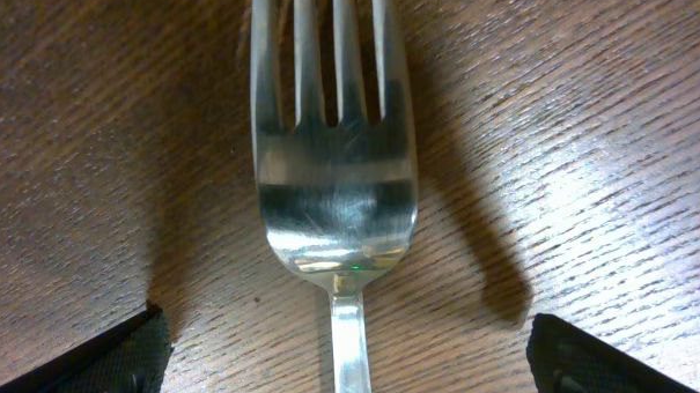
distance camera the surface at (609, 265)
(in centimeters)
9.3 cm from the camera.
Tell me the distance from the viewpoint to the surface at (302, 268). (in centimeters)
The depth is 7.3 cm.
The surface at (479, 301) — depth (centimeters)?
It's about 9.7 cm away.
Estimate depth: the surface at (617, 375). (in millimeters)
It's about 65 mm away.
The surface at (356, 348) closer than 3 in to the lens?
no
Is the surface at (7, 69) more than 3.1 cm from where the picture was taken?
yes
